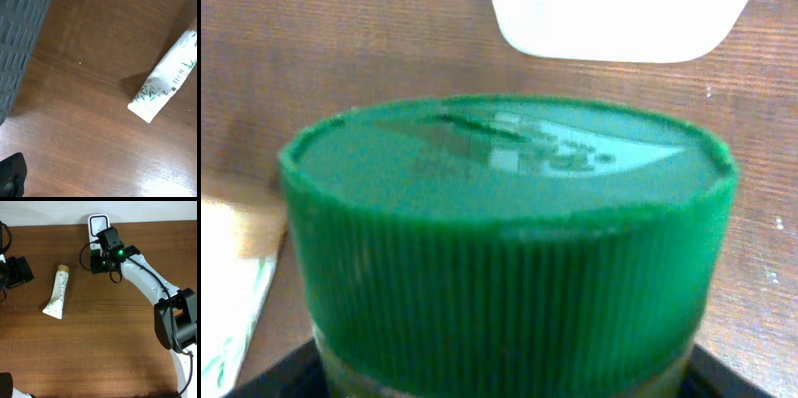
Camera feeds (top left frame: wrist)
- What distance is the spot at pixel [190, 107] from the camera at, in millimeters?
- 357 millimeters.
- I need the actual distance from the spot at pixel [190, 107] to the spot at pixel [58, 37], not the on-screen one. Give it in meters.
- 0.302 meters.
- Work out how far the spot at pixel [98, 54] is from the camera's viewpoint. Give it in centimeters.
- 35.3 centimeters.
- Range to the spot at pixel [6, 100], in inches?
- 12.8 inches.
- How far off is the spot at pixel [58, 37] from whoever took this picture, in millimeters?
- 353 millimeters.
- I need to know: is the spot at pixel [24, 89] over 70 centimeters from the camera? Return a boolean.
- False
